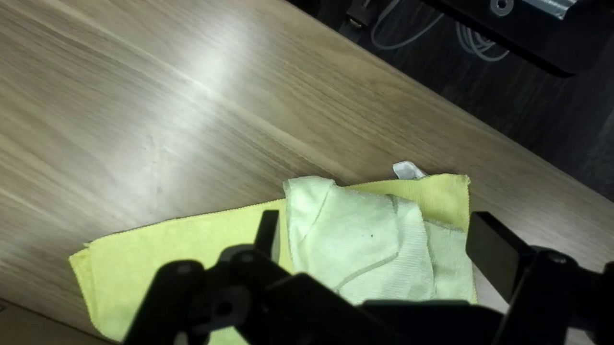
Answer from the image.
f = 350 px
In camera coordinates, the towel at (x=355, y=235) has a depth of 29.5 cm.
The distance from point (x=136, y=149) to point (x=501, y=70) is 109.1 cm.
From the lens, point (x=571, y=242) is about 36.0 cm away.
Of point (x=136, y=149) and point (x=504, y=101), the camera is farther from point (x=504, y=101).
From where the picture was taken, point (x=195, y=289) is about 10.0 cm away.
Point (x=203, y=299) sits 10.7 cm from the camera.
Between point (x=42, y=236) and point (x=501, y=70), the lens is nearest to point (x=42, y=236).
